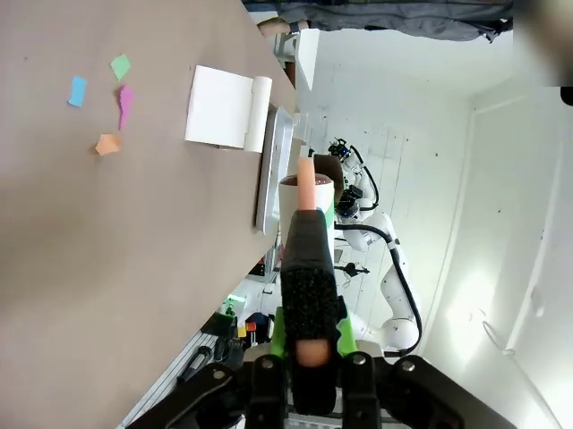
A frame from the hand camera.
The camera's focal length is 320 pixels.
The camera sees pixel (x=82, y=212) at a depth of 9 inches.
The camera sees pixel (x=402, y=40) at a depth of 104 inches.
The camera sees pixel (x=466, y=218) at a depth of 132 inches.
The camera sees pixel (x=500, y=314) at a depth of 89 inches.
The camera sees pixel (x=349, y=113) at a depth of 147 inches.
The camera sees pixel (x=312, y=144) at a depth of 153 inches.
